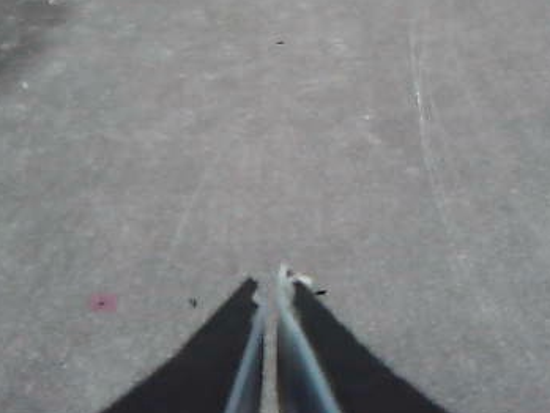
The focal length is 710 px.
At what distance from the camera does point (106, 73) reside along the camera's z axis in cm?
45.0

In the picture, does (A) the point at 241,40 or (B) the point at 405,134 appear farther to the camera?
(A) the point at 241,40

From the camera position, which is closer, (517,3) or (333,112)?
(333,112)

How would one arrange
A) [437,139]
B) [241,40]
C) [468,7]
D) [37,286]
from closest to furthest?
1. [37,286]
2. [437,139]
3. [241,40]
4. [468,7]

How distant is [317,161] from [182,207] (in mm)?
77

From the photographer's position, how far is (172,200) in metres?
0.345

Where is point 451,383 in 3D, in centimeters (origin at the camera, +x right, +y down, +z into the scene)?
(6.3, 6.3, 25.9)

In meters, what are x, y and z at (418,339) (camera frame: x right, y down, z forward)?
(0.055, 0.051, 0.276)

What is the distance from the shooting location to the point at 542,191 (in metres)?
0.348

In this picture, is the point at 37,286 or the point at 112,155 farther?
the point at 112,155

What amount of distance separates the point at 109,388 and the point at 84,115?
0.642ft

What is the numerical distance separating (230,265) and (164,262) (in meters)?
0.029

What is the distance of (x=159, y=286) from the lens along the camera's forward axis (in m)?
0.299

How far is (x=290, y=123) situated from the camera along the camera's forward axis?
40.1 cm

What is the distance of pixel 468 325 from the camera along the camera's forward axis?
0.922 feet

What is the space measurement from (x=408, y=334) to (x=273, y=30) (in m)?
0.288

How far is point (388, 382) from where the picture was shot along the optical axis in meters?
0.092

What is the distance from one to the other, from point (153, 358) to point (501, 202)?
0.180m

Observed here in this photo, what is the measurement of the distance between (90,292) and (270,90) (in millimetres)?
186

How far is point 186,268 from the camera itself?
0.308 metres

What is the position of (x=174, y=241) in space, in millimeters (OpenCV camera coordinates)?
(-45, 16, 321)

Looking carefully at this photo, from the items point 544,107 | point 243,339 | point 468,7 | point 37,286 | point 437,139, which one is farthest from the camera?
point 468,7

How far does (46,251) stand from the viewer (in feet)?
1.038
